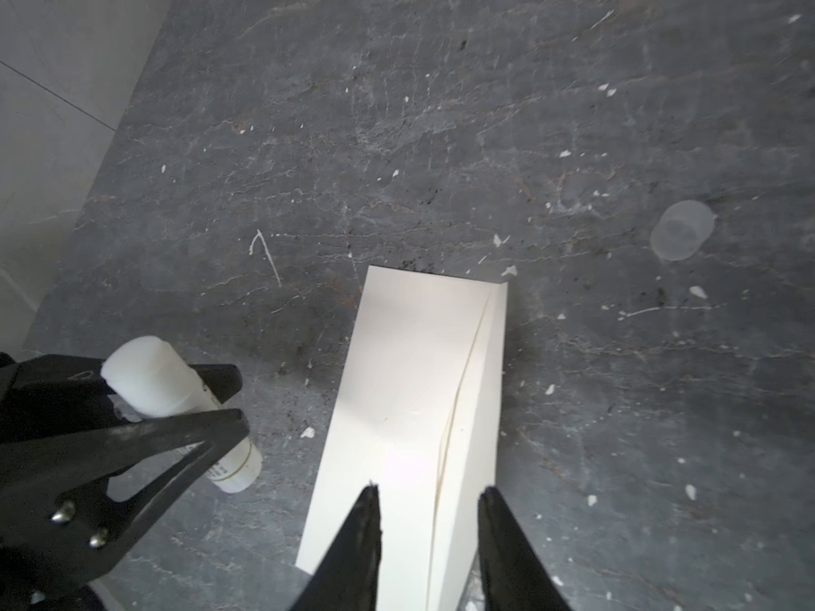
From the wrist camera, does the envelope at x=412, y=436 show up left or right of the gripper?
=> left
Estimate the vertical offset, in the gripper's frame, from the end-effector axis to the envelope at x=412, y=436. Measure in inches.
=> down by 3.9
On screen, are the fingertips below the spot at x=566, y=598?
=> no
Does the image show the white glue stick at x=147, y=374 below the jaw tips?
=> no
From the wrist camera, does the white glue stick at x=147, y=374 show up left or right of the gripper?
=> left
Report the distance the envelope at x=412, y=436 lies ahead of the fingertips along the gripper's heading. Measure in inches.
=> 4.6
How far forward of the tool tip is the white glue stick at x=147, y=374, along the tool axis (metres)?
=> 0.050
